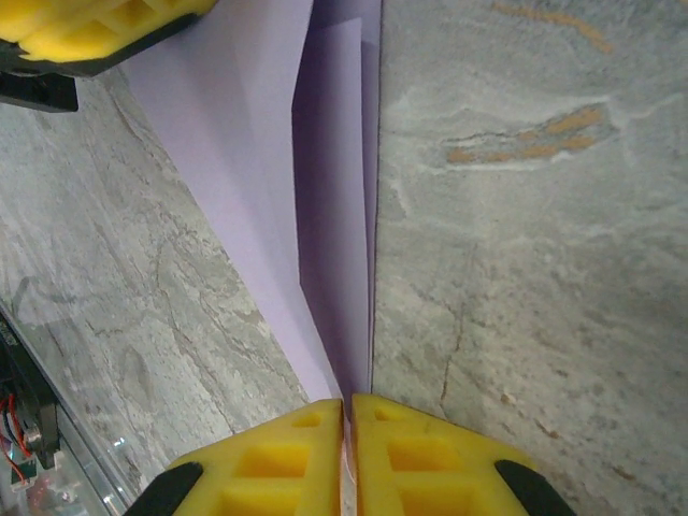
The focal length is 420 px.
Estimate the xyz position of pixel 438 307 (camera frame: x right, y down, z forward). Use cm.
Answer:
(1.7, 0.9, 7.7)

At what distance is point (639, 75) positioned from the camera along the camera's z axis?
52mm

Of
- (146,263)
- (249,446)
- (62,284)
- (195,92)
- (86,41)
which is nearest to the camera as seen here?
(249,446)

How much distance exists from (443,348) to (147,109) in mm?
119

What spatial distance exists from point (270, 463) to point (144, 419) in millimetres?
141

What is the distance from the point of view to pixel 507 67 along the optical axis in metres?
0.06

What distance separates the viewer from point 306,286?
0.10 meters

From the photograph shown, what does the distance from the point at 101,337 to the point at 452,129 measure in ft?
0.66

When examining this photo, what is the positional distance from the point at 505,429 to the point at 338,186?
0.06 m

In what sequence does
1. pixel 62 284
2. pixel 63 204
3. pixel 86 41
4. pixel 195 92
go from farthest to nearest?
pixel 62 284
pixel 63 204
pixel 195 92
pixel 86 41

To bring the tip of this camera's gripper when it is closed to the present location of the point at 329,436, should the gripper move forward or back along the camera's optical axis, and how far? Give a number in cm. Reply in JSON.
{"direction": "back", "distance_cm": 2.1}

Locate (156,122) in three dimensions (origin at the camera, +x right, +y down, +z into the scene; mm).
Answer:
(-60, -43, 133)

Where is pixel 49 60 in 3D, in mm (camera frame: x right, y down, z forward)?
(-69, -46, 97)

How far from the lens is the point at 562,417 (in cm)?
6.6

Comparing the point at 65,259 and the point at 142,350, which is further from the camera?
the point at 65,259

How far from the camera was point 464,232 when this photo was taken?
71 millimetres

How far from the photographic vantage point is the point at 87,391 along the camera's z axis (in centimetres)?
23.7

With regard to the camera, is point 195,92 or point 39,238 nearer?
point 195,92

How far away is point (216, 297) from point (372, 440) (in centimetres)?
7.4

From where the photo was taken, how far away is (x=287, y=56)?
0.293 feet

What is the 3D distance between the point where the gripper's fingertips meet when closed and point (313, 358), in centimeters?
1.6

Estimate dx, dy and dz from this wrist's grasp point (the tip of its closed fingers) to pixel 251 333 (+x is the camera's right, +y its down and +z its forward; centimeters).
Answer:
(-2.8, -1.4, 2.5)

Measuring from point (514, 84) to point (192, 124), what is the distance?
9.1 centimetres

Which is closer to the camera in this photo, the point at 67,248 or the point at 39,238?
the point at 67,248

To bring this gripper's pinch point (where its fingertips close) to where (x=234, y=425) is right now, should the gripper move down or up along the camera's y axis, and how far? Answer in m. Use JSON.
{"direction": "down", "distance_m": 0.018}

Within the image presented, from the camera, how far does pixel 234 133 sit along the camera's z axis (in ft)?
0.35

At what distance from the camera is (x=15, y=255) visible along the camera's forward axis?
0.969 ft
